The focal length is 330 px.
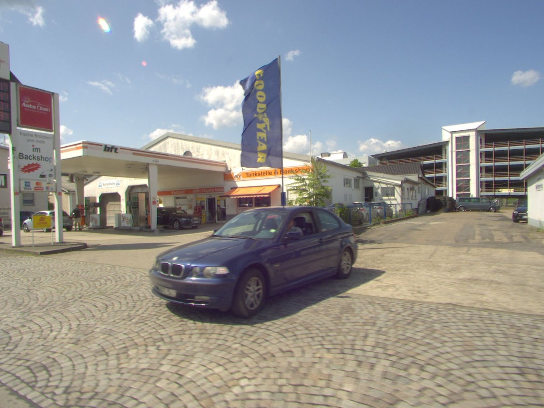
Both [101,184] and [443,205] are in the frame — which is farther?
[443,205]

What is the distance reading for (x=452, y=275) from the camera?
268 inches

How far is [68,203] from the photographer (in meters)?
56.8

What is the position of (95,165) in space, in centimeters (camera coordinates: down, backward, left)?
(-248, -2177, 1174)

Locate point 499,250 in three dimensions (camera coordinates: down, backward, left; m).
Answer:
(1.39, -10.74, -7.15)

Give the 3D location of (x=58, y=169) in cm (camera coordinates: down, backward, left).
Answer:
(-139, -1360, 889)

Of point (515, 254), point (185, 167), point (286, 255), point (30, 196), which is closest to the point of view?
point (286, 255)

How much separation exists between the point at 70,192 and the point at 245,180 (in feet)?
145

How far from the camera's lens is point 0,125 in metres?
11.9

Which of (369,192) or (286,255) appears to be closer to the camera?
(286,255)

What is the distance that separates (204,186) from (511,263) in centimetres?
2372

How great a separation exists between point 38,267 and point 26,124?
7.19 metres

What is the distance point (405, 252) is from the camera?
1056 centimetres

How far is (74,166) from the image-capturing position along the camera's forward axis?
22175 millimetres

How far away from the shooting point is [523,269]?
7.70 metres

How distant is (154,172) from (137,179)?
44.5ft

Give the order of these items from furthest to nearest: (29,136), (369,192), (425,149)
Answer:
(425,149) > (369,192) > (29,136)

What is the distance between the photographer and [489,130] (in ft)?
217

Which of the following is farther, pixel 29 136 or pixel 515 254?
pixel 29 136

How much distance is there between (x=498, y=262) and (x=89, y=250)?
1257cm

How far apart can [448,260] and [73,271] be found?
367 inches

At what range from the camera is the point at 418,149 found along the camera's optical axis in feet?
239

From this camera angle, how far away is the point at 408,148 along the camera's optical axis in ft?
241
